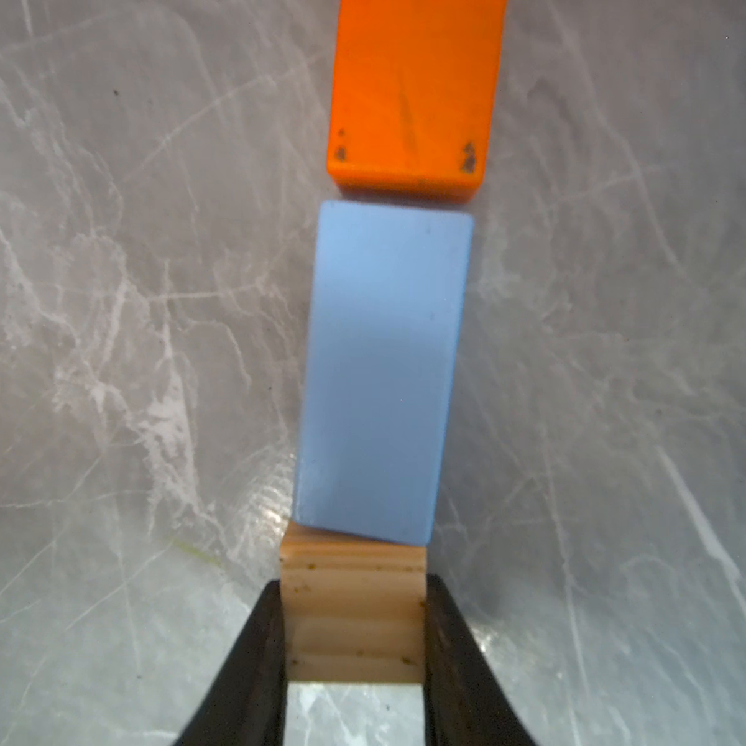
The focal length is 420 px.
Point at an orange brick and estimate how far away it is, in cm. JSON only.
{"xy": [413, 91], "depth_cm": 7.3}
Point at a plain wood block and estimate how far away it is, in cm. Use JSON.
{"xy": [352, 620], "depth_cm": 8.5}
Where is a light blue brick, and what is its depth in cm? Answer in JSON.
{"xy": [383, 375], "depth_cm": 7.9}
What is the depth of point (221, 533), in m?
0.104
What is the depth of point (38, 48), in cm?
9.5
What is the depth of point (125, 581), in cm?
10.9
